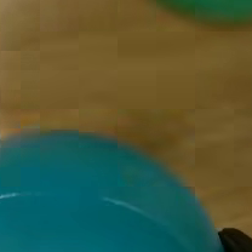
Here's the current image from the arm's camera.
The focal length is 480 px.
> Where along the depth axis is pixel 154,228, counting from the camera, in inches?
3.0 inches
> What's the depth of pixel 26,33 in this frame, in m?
0.125 metres
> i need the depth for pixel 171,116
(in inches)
5.5 inches
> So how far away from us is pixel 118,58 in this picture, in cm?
13.1 centimetres
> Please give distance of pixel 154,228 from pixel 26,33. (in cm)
7.1 centimetres
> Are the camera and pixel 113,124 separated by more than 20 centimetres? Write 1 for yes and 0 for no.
0
